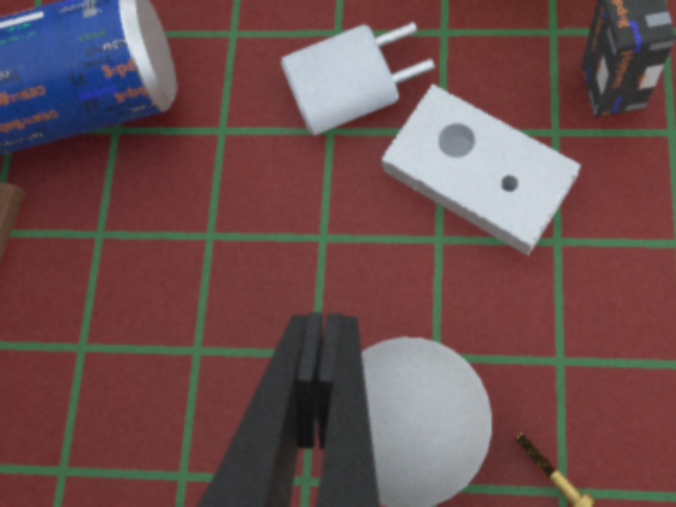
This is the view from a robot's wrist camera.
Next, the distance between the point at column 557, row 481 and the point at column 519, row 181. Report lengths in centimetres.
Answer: 11.1
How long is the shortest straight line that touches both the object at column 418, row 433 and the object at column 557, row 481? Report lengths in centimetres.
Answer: 1.5
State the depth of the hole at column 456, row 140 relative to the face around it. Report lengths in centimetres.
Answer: 1.3
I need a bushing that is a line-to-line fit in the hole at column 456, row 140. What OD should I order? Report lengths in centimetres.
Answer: 1.5
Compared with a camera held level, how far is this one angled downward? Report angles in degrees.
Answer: 72
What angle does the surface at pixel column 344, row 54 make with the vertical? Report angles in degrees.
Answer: 90
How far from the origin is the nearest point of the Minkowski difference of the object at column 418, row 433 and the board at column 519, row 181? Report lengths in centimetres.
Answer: 5.2
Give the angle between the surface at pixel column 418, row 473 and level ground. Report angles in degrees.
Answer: 40
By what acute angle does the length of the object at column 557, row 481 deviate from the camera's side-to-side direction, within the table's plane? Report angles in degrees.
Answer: 50
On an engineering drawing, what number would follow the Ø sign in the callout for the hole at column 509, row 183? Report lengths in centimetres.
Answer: 0.7
